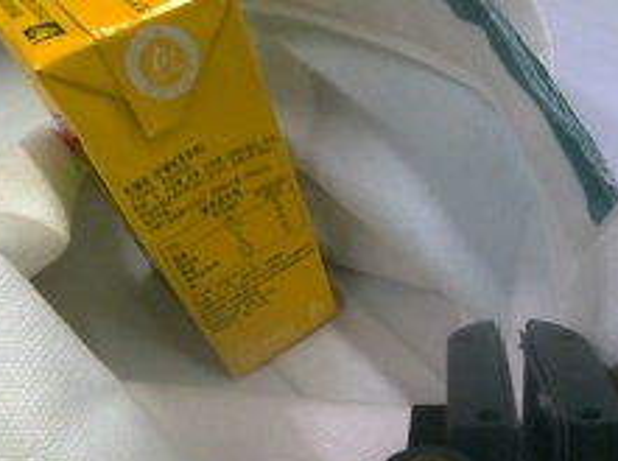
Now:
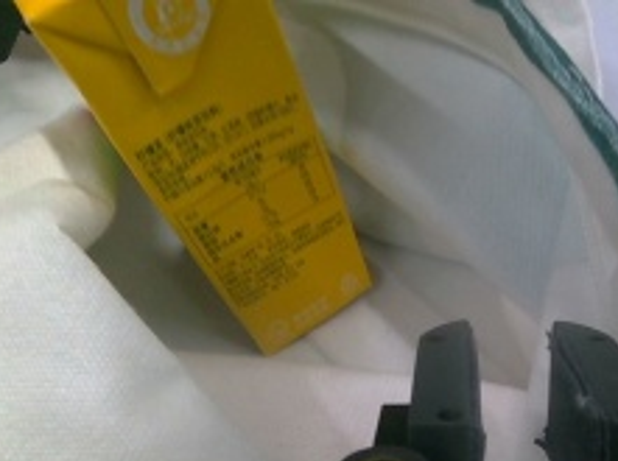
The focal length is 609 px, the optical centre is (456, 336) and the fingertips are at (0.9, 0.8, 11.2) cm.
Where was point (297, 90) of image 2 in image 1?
[274, 131]
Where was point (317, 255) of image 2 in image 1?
[287, 283]
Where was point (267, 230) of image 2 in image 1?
[241, 260]
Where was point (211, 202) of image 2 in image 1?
[190, 234]
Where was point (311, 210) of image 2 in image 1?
[283, 241]
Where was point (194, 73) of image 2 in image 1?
[181, 116]
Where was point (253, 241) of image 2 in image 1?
[228, 270]
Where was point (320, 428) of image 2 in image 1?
[281, 454]
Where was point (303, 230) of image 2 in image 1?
[275, 260]
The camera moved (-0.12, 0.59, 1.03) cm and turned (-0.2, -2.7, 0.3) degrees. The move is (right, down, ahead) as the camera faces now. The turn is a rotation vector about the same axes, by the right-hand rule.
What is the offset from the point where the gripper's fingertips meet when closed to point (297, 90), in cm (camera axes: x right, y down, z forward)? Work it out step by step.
Same point in image 1: (274, 131)
Lens distortion: small
Without the rotation = (274, 131) rotated by (0.2, 2.7, -0.3) degrees = (304, 132)
Disparity in y = 132 - 90 = 42 px
Pixels from centre = 132 - 336 = -204 px
Depth = (focal length × move down - pixels from centre × move ahead) / disparity = (609 × 0.59 - (-204) × 1.03) / 42 = (359.31 - (-210.12)) / 42 = 569.43 / 42 = 13.6 cm
Right of the camera = (x - centre x) × depth / focal length = (297 - 456) × 13.6 / 609 = -3.6 cm
Down from the camera = (y - centre y) × depth / focal length = (90 - 336) × 13.6 / 609 = -5.5 cm
From the fingertips = (right, down, depth) - fingertips = (-3.6, -5.5, 13.6) - (0.9, 0.8, 11.2) = (-4.5, -6.3, 2.4) cm
Between the fingers? no
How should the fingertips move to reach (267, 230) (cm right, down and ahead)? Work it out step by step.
Same point in image 1: (241, 260)
Lens distortion: small
Without the rotation = (241, 260) rotated by (0.2, 2.7, -0.3) degrees = (272, 260)
Disparity in y = 260 - 230 = 30 px
Pixels from centre = 260 - 336 = -76 px
Depth = (focal length × move down - pixels from centre × move ahead) / disparity = (609 × 0.59 - (-76) × 1.03) / 30 = (359.31 - (-78.28)) / 30 = 437.59 / 30 = 14.6 cm
Right of the camera = (x - centre x) × depth / focal length = (267 - 456) × 14.6 / 609 = -4.5 cm
Down from the camera = (y - centre y) × depth / focal length = (230 - 336) × 14.6 / 609 = -2.5 cm
From the fingertips = (right, down, depth) - fingertips = (-4.5, -2.5, 14.6) - (0.9, 0.8, 11.2) = (-5.4, -3.3, 3.4) cm
Between the fingers? no
